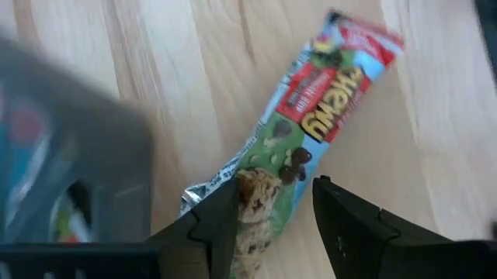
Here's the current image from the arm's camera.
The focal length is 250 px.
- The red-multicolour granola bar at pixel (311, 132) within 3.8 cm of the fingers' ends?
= Yes
